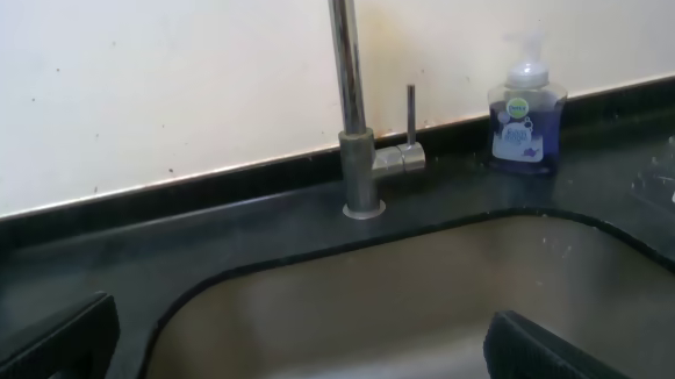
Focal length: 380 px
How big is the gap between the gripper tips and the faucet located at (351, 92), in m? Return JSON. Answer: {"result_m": 0.308}
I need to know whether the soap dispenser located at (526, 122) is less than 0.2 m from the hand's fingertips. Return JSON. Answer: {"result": false}
